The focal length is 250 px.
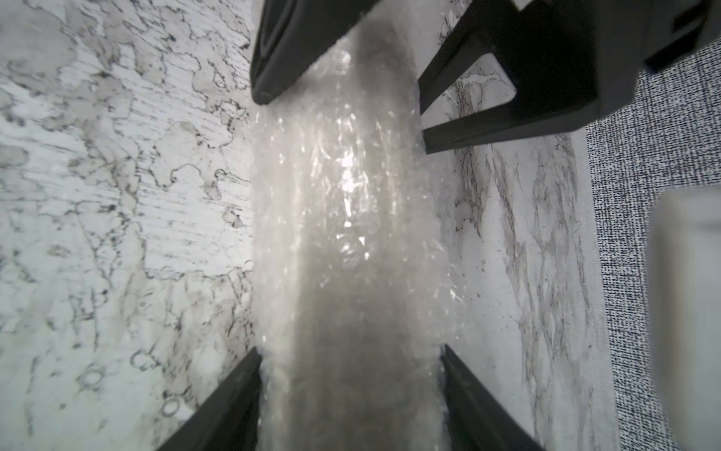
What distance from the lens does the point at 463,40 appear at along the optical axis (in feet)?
0.34

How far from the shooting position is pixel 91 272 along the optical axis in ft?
0.29

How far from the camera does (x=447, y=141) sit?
3.86 inches

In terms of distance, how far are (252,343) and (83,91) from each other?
11.3 cm

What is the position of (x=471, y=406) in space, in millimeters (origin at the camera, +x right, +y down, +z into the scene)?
(32, 47, 68)

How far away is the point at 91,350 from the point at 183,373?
0.03 meters

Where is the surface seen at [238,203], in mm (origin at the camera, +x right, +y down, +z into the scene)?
(-53, -7, 118)

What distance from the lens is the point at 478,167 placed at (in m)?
0.23

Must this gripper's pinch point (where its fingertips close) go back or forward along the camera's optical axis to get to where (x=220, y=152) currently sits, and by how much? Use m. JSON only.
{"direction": "forward", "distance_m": 0.021}

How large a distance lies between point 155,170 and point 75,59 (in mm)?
45

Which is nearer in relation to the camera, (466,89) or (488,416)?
(488,416)

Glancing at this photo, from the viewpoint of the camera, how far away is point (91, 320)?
87 millimetres

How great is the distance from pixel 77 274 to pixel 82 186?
1.15 inches

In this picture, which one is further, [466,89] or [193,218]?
[466,89]

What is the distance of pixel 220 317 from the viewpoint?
0.352ft

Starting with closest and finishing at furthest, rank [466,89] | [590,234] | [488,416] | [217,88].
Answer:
[488,416]
[217,88]
[466,89]
[590,234]

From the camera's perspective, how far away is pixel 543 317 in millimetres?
253

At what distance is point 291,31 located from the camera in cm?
6.7

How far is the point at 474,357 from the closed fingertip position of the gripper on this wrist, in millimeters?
139

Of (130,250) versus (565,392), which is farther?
(565,392)

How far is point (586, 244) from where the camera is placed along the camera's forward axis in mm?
346

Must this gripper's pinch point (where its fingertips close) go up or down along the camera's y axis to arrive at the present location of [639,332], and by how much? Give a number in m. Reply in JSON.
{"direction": "down", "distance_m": 0.089}

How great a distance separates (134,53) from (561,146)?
0.45 metres

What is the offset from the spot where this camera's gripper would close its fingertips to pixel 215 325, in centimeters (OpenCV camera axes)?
(-5.8, -0.9, 1.1)

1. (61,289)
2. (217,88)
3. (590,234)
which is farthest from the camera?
(590,234)

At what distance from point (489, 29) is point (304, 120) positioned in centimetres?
7.9

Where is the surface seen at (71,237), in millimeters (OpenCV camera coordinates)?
(-97, 6, 87)
